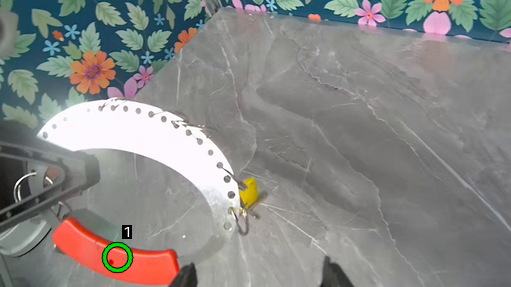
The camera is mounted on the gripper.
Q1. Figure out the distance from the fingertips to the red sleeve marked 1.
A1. Something like 103 millimeters.

